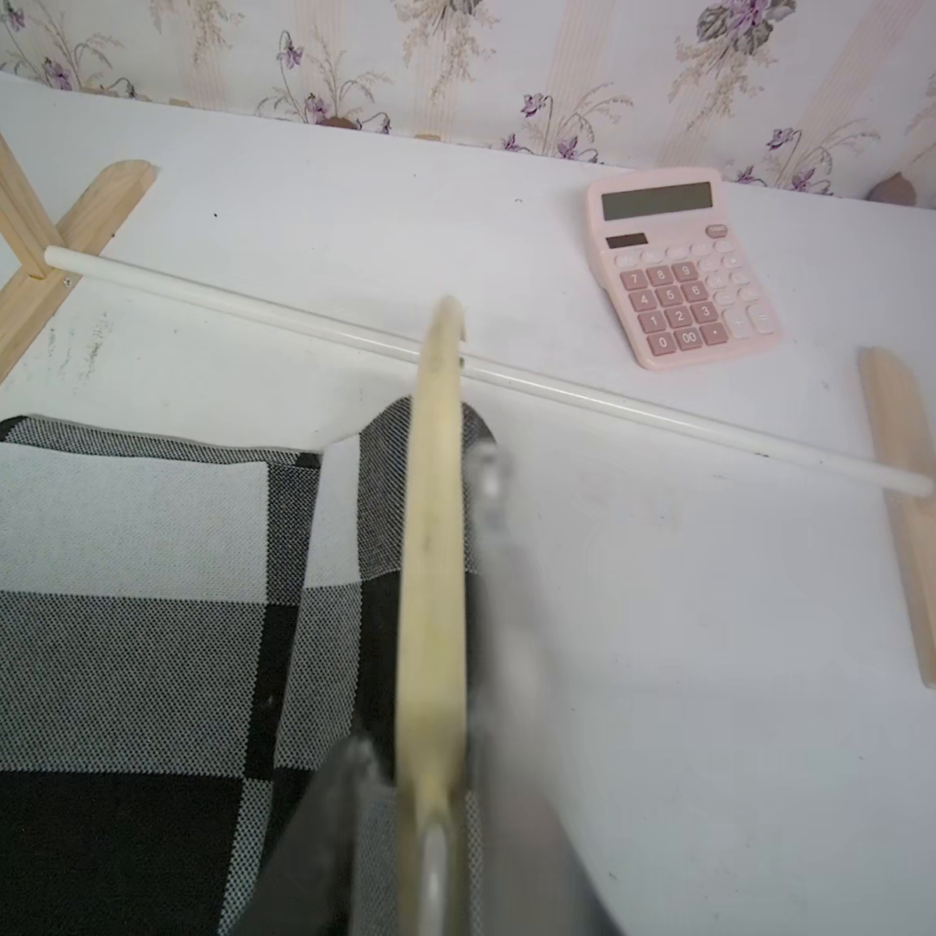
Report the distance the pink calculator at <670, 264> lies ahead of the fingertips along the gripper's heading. Still 35.3 cm.
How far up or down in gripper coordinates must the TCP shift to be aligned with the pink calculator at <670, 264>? You'd move 3.4 cm up.
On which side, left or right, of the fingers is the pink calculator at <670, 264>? Easy: right.
